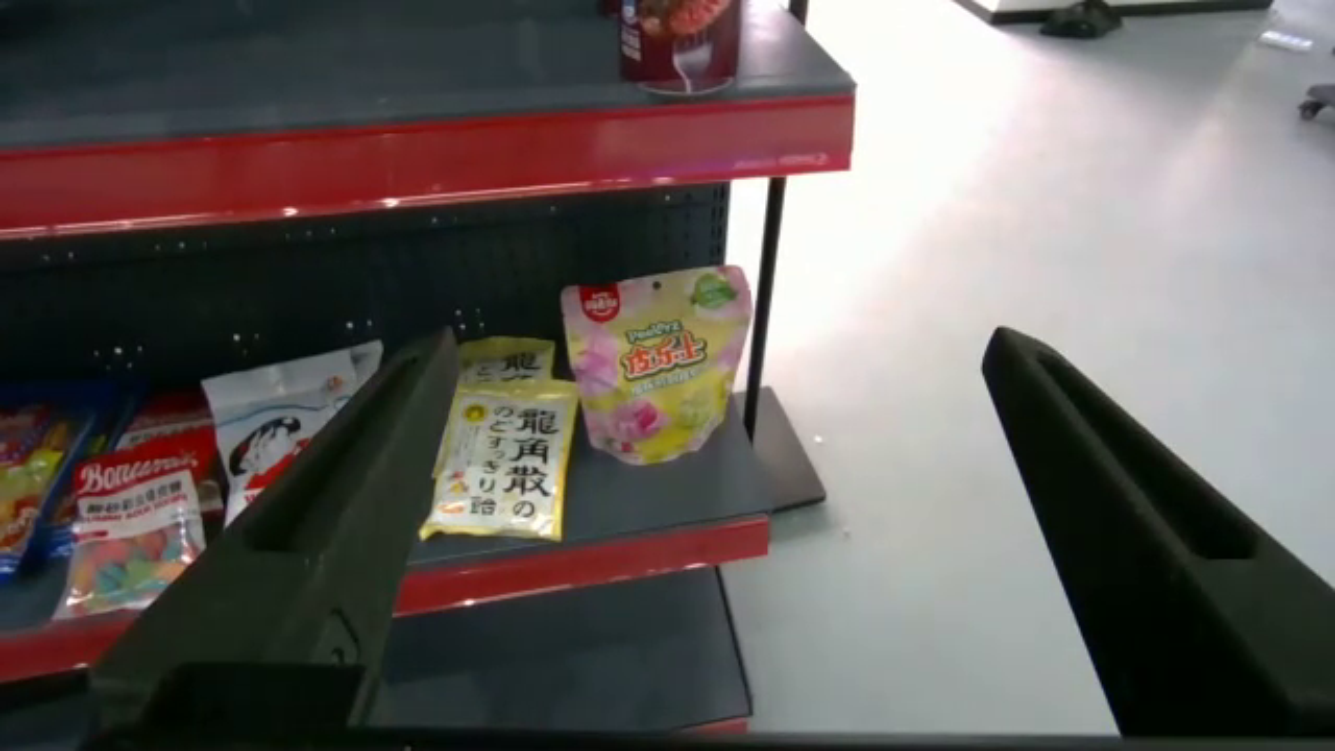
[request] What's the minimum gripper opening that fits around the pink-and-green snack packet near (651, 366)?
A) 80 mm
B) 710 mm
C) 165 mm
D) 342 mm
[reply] C) 165 mm
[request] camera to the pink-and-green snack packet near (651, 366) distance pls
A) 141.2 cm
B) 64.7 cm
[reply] B) 64.7 cm
